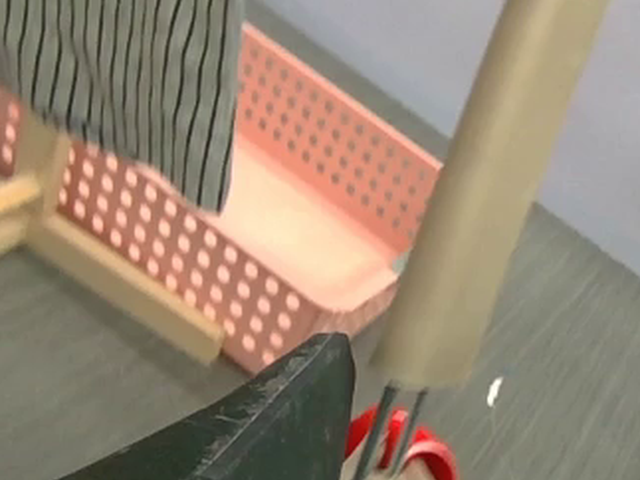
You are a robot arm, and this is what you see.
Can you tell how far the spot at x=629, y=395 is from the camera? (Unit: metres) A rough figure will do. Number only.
0.64
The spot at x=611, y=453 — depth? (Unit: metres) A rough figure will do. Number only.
0.58
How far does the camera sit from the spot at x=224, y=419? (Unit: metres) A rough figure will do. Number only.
0.11
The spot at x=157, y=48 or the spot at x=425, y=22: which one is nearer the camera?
spot at x=157, y=48
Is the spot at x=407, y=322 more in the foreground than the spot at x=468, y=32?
Yep
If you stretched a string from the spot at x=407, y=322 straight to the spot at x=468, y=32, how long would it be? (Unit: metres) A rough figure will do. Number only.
0.78
